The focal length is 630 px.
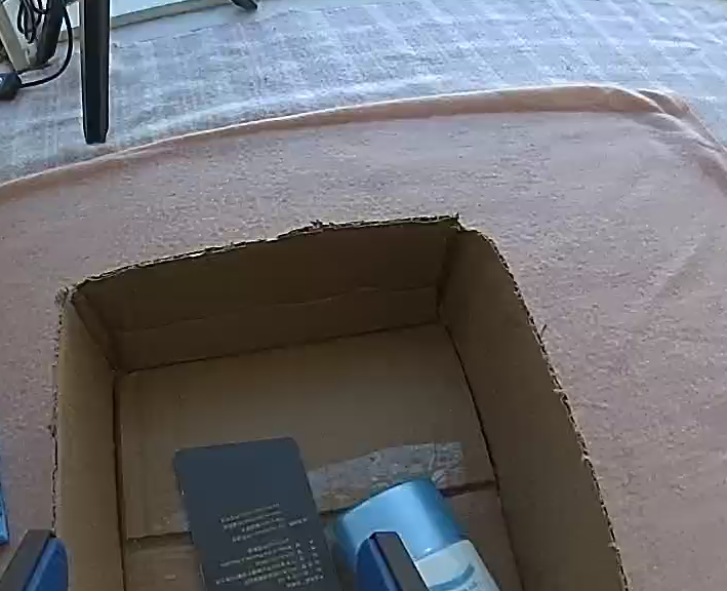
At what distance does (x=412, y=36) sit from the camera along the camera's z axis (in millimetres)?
461

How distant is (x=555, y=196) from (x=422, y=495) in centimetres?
21.0

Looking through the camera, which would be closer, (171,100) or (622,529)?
(622,529)

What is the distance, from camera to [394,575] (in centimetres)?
9.8

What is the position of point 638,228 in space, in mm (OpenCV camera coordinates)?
(164, -43, 349)

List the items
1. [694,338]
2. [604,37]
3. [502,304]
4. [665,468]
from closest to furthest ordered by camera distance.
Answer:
[502,304]
[665,468]
[694,338]
[604,37]

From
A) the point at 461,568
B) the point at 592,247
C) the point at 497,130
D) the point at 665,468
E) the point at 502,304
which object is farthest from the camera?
the point at 497,130

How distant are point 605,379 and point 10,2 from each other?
0.466 m

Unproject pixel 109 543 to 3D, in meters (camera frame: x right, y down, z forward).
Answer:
(-0.092, 0.092, 0.208)

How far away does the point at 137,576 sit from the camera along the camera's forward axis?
0.217 m

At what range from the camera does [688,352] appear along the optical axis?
30.1cm

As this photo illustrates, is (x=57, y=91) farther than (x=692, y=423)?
Yes

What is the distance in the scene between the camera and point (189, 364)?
274 millimetres

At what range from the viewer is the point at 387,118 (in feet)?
1.280

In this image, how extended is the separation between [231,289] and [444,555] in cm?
13.2

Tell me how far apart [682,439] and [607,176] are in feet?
0.558

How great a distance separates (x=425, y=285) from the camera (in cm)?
28.0

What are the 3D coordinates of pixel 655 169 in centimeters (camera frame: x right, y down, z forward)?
(19.5, -8.6, 38.2)

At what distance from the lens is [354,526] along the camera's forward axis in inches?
8.47

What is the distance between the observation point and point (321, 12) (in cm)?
48.1

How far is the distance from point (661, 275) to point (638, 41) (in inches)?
11.05

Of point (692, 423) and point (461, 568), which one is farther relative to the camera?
point (692, 423)

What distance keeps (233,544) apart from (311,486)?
39 mm
